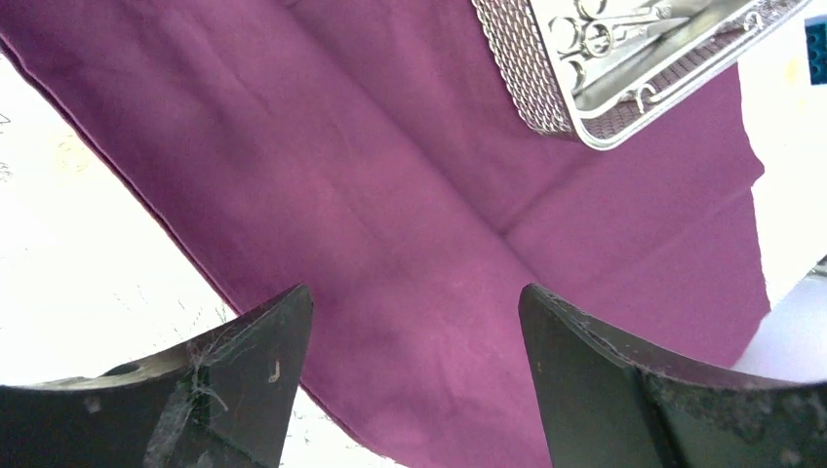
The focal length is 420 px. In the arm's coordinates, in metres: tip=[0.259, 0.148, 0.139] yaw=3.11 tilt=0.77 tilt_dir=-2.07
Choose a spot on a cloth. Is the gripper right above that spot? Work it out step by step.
Cloth: at (305, 127)
Where the gripper would land: (335, 229)
Gap right in the image ≈ -0.014 m
Gap up in the image ≈ 0.064 m
Image right, in the arm's axes = (cos(yaw), sin(yaw)) = (cos(3.11), sin(3.11)) = (-1.000, 0.032)
Image up, in the arm's axes = (-sin(yaw), cos(yaw)) = (-0.032, -1.000)
Move = gap right × image right + gap up × image up = -0.014 × (-1.000, 0.032) + 0.064 × (-0.032, -1.000) = (0.012, -0.064) m
Goal = tip + move = (0.259, 0.148) + (0.012, -0.064) = (0.271, 0.084) m
Distance to move = √(0.012² + (-0.064)²) = 0.065 m
Lined up (within 0.02 m)? 0.065 ≥ 0.02, so no
